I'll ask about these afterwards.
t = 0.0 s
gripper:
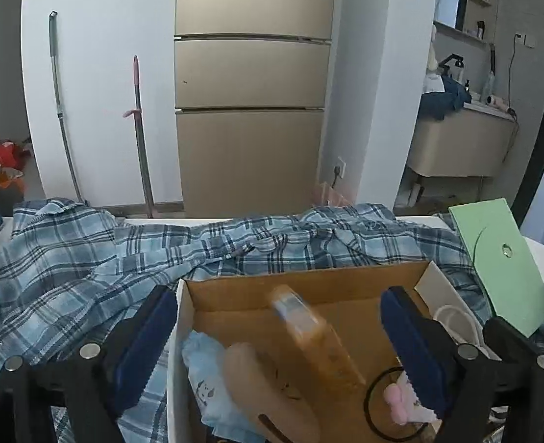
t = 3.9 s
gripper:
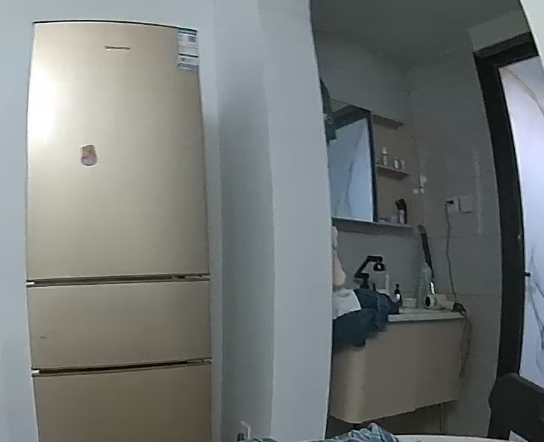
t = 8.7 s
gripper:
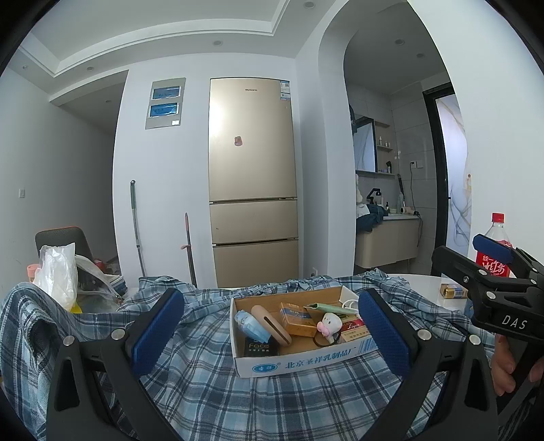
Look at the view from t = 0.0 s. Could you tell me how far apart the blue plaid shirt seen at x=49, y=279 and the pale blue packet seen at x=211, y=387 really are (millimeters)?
about 207 mm
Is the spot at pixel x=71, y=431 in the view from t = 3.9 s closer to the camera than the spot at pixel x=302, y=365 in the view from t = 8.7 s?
no
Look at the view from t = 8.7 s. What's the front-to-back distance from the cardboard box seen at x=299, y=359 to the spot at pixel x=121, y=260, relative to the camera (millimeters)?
about 1264 mm
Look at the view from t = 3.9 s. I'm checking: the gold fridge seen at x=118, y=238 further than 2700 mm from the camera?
no
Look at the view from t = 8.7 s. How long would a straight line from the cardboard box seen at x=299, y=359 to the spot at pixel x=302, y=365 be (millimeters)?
about 15 mm
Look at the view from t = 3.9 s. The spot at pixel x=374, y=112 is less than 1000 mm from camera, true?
no
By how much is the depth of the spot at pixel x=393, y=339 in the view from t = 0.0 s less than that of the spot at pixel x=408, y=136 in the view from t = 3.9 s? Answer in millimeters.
2359 mm
